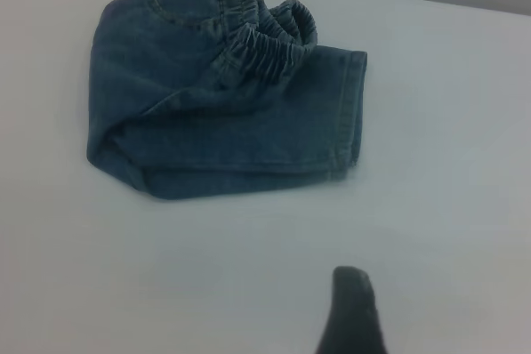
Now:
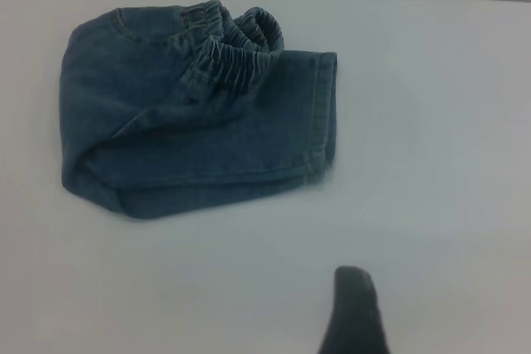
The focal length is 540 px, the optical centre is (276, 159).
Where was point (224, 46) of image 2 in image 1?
[260, 35]
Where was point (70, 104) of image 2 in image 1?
[101, 78]
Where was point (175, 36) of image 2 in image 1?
[209, 21]
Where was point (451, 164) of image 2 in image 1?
[474, 173]
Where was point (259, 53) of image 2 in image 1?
[293, 45]
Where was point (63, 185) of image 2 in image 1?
[88, 158]
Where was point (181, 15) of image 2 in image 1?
[217, 0]
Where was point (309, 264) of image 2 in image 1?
[327, 259]
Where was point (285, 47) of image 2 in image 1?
[318, 42]
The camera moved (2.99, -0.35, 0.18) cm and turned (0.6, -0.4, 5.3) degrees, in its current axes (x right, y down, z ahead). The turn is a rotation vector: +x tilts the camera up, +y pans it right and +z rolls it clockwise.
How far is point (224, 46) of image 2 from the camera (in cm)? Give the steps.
In image 1: (260, 35)
Lens distortion: small
Corrected for the turn = (260, 35) rotated by (-0.6, 0.4, -5.3) degrees = (253, 43)
Shift in x = 253 - 224 = 29 px
Pixels from centre = 253 - 276 = -23 px
Depth = (focal length * move right - pixels from centre * move ahead) / shift = (540 * 2.99 - (-23) * 0.18) / 29 = (1614.6 - (-4.14)) / 29 = 1618.74 / 29 = 55.8 cm
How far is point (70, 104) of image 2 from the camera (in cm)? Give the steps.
In image 1: (101, 78)
Lens distortion: small
Corrected for the turn = (101, 78) rotated by (-0.6, 0.4, -5.3) degrees = (99, 100)
Shift in x = 99 - 70 = 29 px
Pixels from centre = 99 - 276 = -177 px
Depth = (focal length * move right - pixels from centre * move ahead) / shift = (540 * 2.99 - (-177) * 0.18) / 29 = (1614.6 - (-31.86)) / 29 = 1646.46 / 29 = 56.8 cm
